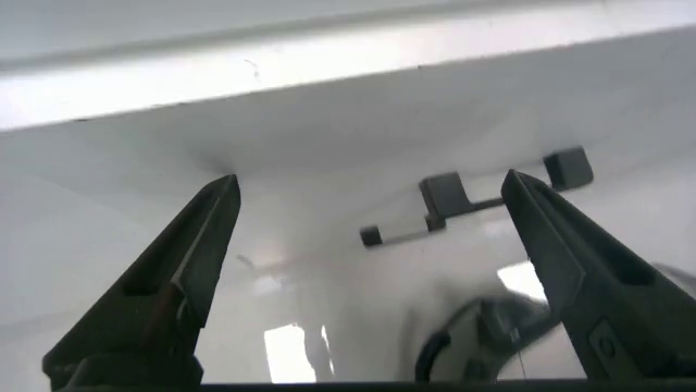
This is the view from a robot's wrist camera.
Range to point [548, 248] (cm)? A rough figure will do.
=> About 10 centimeters.
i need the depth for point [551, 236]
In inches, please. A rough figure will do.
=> About 4 inches.
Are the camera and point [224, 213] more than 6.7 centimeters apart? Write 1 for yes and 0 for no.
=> 1
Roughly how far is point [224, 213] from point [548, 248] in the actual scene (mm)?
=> About 99 millimeters.
